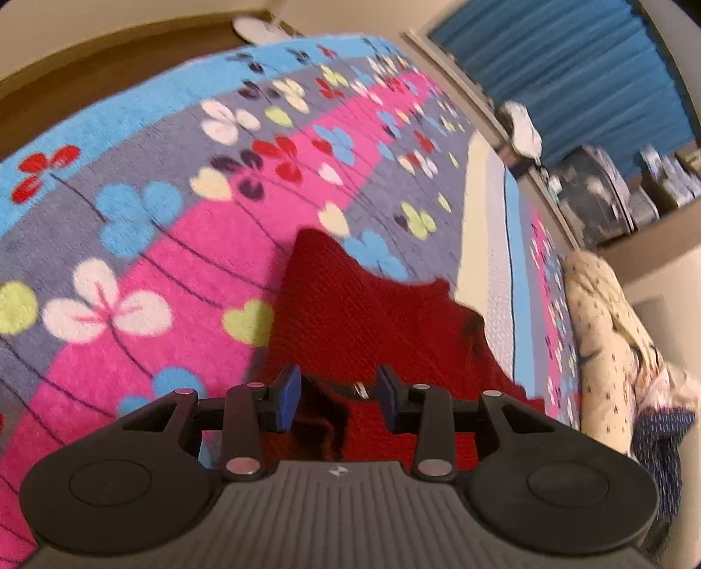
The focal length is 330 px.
Distance from camera to the surface at (x=262, y=124): does it exceed 0.21 m? Reply YES or NO.
Answer: YES
How far off is the surface at (x=546, y=345) from whoever took this picture? Tell me briefly.
Answer: Its depth is about 0.690 m.
Depth comparison between the surface at (x=229, y=169) and the surface at (x=413, y=168): which is farther? Tell me briefly.
Answer: The surface at (x=413, y=168), by depth.
how far is the surface at (x=262, y=124) from the surface at (x=284, y=85) in real life
Tell me briefly.
Answer: About 0.122 m, straight-line.
how far is it the surface at (x=377, y=332) to the surface at (x=546, y=345)
Tell me briefly.
Answer: Somewhere around 0.648 m.
Give me the depth of the surface at (x=203, y=230). Tell me briefly.
Answer: That's 0.235 m.
how far between the surface at (x=413, y=168) and the surface at (x=229, y=169)
Tell me briefly.
Answer: About 0.368 m.
Which one's nearer, the surface at (x=284, y=85) or the surface at (x=377, y=332)? Tell me briefly.
Answer: the surface at (x=377, y=332)
